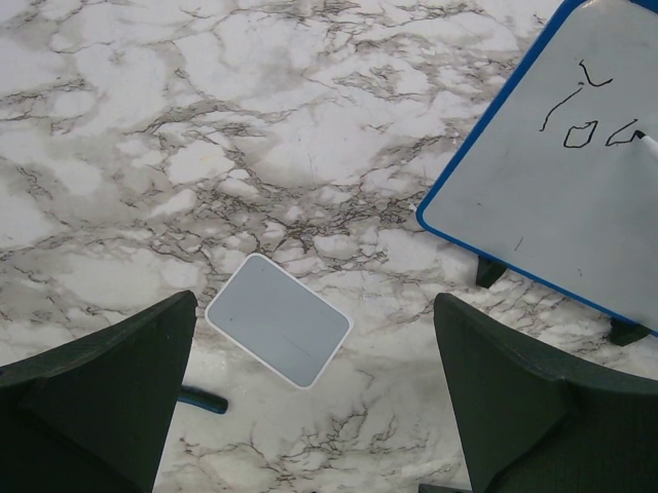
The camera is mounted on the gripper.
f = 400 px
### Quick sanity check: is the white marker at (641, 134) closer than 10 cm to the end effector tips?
No

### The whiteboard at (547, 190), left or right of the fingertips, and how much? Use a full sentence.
Centering the tool tip on the whiteboard at (547, 190) calls for a sideways translation of 15.8 cm to the right.

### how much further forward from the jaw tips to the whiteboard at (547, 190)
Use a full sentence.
The axial distance from the jaws to the whiteboard at (547, 190) is 13.2 cm.

